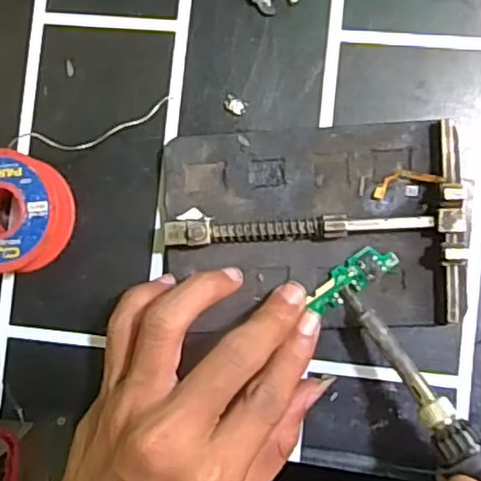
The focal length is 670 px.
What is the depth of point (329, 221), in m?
0.283
